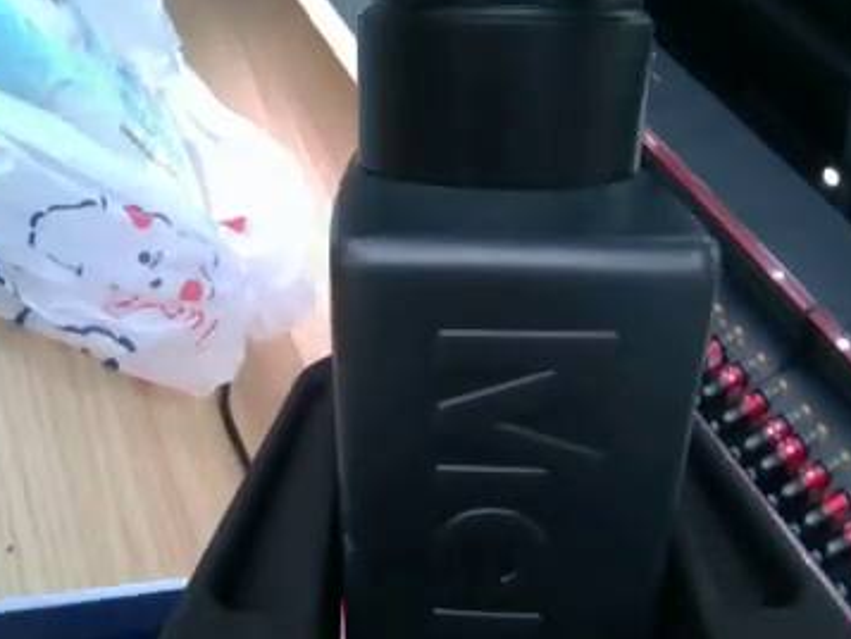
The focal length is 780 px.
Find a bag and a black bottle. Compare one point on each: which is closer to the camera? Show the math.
Bag: pixel (108, 225), depth ~ 25.6 cm
Black bottle: pixel (523, 253), depth ~ 6.7 cm
Depths: 6.7 < 25.6
Closer to the camera: black bottle
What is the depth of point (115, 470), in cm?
27.5
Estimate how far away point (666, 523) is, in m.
0.079
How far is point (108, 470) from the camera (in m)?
0.270
